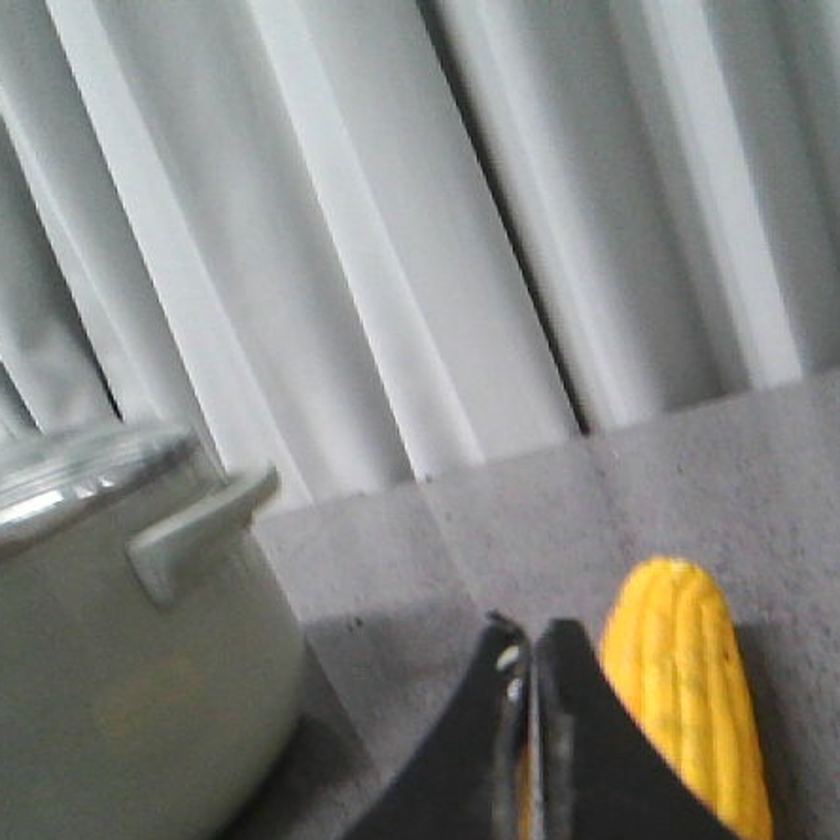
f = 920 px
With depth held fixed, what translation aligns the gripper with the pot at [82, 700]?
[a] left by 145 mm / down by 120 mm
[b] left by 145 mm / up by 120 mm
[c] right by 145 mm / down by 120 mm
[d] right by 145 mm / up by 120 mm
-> [a]
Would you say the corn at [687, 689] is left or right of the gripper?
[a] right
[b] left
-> [a]
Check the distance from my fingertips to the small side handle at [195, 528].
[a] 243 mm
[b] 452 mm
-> [a]
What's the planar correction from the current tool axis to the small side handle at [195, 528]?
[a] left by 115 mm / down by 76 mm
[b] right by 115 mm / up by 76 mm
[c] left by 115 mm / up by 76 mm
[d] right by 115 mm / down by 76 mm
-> [a]
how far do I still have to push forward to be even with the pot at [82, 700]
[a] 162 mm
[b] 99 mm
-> [a]
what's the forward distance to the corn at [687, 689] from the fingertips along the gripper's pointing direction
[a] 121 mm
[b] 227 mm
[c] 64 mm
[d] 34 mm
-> [a]
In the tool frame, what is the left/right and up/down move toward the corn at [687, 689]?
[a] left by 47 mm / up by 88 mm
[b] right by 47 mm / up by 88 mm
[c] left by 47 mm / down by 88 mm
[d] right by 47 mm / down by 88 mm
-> [d]
